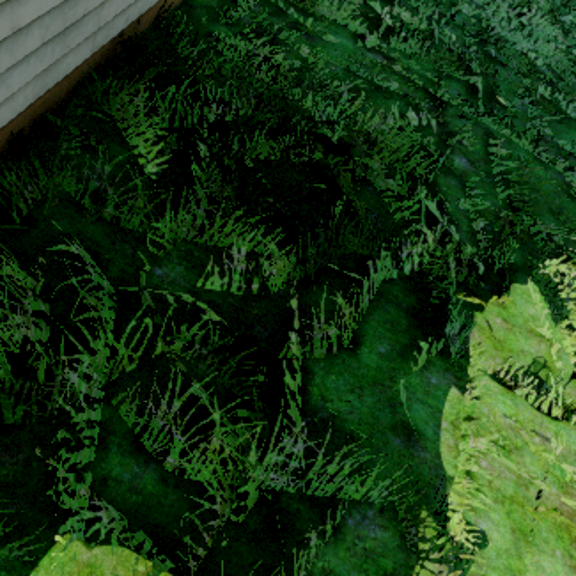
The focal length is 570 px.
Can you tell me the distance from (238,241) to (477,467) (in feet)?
7.11

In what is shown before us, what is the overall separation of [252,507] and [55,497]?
1.08m

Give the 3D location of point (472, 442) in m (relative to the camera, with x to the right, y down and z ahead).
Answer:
(1.17, 0.98, 4.25)

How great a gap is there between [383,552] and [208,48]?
15.3 ft

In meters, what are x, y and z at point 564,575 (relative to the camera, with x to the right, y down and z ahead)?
(1.62, 1.71, 4.14)

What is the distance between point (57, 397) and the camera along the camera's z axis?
3025 mm

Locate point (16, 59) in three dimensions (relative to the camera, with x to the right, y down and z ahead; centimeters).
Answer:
(-164, -138, 304)

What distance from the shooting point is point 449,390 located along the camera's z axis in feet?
14.9

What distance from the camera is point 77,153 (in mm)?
4063

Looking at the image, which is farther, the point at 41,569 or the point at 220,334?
the point at 220,334

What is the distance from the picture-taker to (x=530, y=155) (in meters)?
7.38

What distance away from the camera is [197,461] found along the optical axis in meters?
3.32

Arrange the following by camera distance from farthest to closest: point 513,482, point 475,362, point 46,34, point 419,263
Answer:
point 419,263 > point 475,362 > point 513,482 > point 46,34

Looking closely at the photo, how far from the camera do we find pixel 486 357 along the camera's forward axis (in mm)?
4936

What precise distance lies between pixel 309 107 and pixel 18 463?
3.94 metres

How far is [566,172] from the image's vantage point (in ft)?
24.3

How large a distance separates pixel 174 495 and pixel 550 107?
7.57 metres

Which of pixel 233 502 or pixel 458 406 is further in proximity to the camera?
pixel 458 406

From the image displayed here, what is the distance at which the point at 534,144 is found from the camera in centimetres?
730

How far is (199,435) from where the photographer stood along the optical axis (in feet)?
11.2

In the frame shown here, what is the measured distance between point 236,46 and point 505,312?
3714mm

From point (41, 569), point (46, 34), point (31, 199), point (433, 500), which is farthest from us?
point (433, 500)
